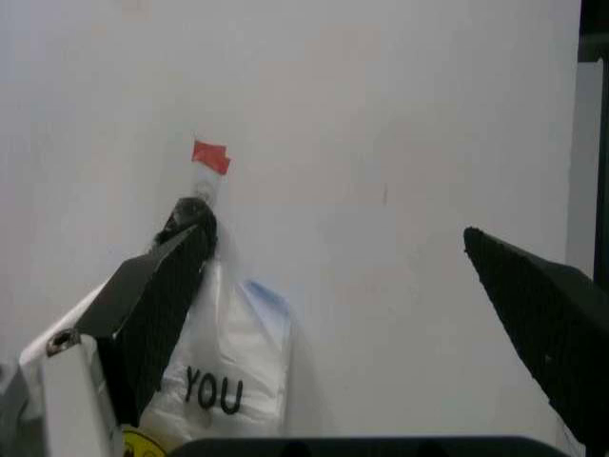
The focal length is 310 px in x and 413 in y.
Question: Camera distance of the spot at (x=560, y=254) (millimeters)?
Answer: Approx. 413 millimeters.

Question: what depth is the spot at (x=315, y=307) at
Answer in millimeters.
Answer: Approx. 428 millimeters.

Question: what depth is the spot at (x=456, y=229) at
Answer in millimeters.
Answer: Approx. 428 millimeters.

Question: What's the depth of the spot at (x=321, y=81) in this frame (millimeters)?
Answer: Approx. 472 millimeters.

Question: Depth reading at the spot at (x=559, y=354) (millimeters)?
Answer: Approx. 80 millimeters.

Question: How far into the scene is the spot at (x=311, y=399), counting from the camera (millimeters)?
Answer: Approx. 412 millimeters.

Question: distance camera the spot at (x=199, y=390)
Answer in millimeters.
Answer: Approx. 364 millimeters.

